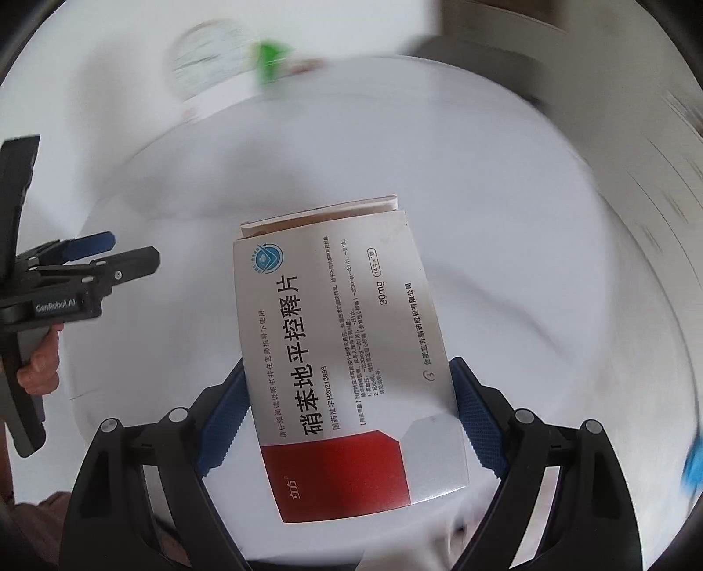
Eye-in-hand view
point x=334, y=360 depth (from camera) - 4 in
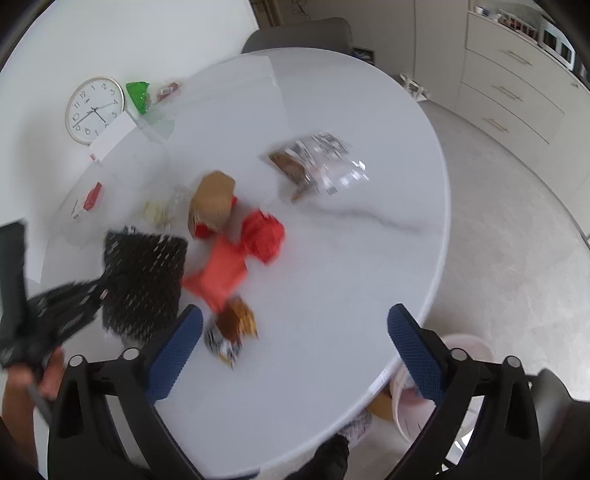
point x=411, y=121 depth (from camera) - 12 in
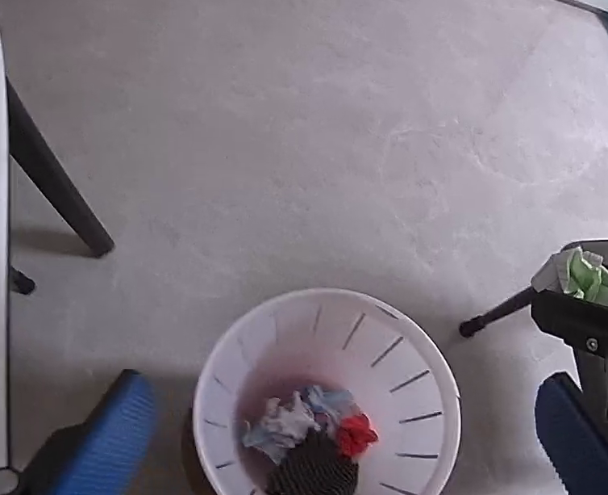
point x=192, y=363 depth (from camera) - 38 in
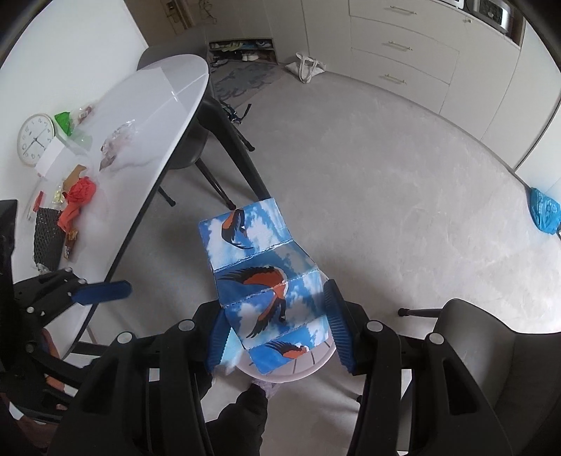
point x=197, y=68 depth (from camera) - 17 in
